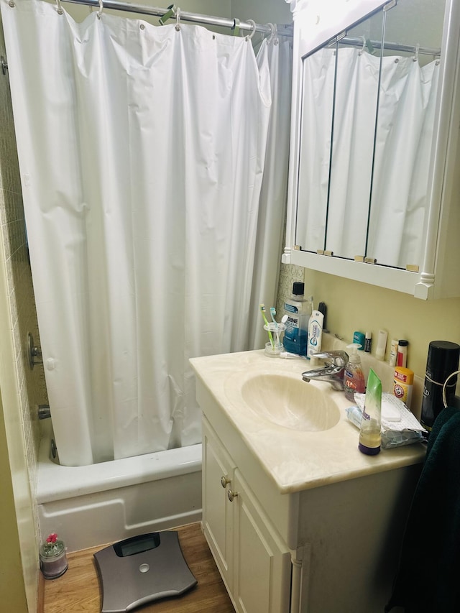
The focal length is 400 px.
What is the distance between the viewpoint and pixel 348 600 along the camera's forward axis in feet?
3.27

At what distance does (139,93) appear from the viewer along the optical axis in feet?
4.85

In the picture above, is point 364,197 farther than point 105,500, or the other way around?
point 105,500

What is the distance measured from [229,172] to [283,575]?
1380mm

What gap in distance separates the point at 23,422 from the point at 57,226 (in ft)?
2.32

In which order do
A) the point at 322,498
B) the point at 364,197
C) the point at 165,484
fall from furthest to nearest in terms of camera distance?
the point at 165,484, the point at 364,197, the point at 322,498

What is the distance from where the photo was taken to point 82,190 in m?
1.52

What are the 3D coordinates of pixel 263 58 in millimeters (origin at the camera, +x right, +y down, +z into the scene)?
(133, -985, 1607)

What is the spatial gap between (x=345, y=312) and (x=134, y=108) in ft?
3.49

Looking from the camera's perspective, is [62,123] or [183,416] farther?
[183,416]

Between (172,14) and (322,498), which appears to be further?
(172,14)

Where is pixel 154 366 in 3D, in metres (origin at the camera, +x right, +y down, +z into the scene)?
(-0.32, 0.25, 1.73)

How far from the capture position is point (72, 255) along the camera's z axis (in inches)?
61.2

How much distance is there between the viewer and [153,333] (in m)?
1.70

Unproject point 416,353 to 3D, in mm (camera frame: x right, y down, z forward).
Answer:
(502, 128, 1090)

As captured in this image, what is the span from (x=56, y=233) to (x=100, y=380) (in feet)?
2.06

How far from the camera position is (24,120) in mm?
1385

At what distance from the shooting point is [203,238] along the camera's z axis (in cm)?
169

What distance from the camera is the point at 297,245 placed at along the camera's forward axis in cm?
149

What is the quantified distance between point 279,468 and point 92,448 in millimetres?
1191

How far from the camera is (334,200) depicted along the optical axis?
1316mm

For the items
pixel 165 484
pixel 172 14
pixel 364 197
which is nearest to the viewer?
pixel 364 197

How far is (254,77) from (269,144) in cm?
26
